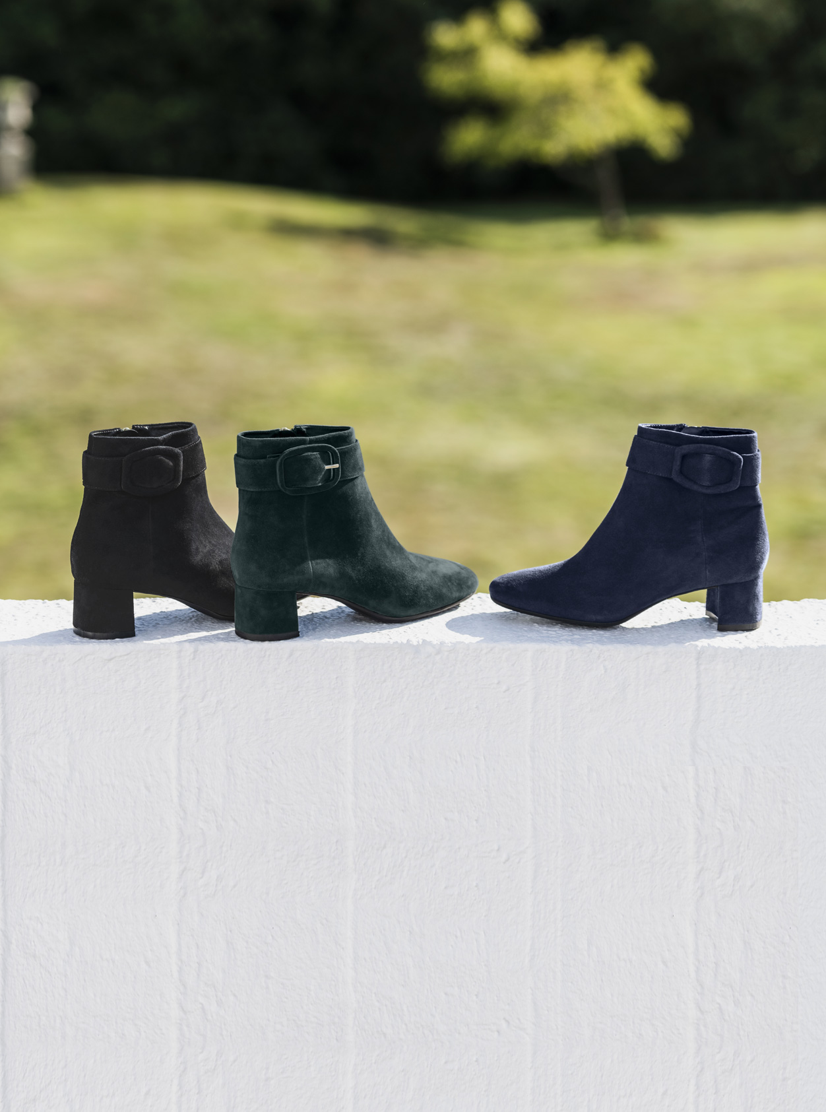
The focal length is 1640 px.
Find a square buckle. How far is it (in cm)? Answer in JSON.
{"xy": [706, 453], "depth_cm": 141.9}
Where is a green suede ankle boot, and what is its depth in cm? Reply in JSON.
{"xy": [324, 538], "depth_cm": 142.9}
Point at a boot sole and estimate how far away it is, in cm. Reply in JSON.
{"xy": [621, 621], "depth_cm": 146.0}
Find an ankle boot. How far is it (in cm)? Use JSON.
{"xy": [664, 536], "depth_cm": 144.1}
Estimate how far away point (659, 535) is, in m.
1.443
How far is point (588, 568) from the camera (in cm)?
145.9
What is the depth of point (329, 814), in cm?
143.5
